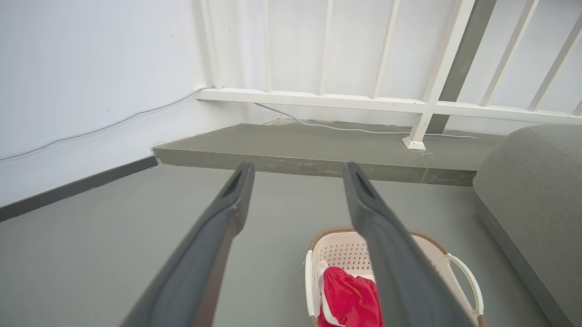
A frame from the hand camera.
the spot at (x=435, y=199) distance from lens (inches) = 29.3
camera range to the spot at (x=362, y=227) (inches) = 3.3
the spot at (x=148, y=260) depth value (inches) = 21.5
